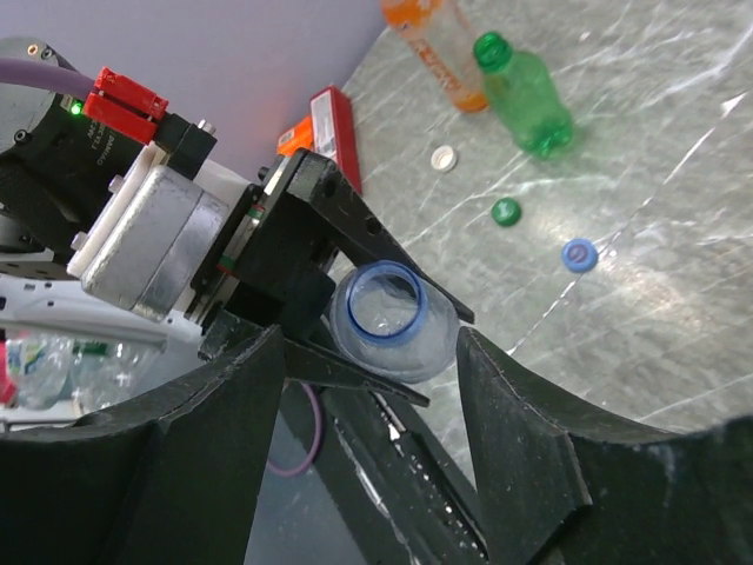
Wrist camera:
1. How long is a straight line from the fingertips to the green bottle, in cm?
33.8 centimeters from the fingertips.
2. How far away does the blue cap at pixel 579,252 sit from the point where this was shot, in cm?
It's about 44.2 centimeters away.
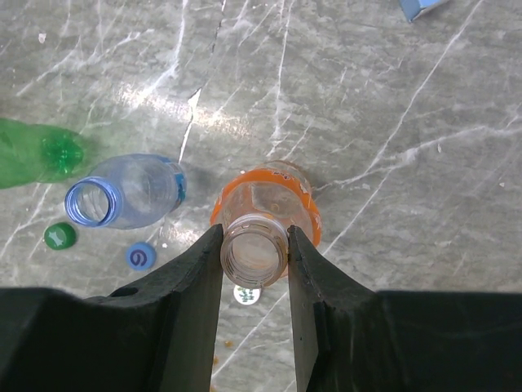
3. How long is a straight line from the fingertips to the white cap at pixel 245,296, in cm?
22.4 centimeters from the fingertips.
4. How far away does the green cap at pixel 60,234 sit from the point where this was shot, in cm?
It's about 35.3 centimeters away.
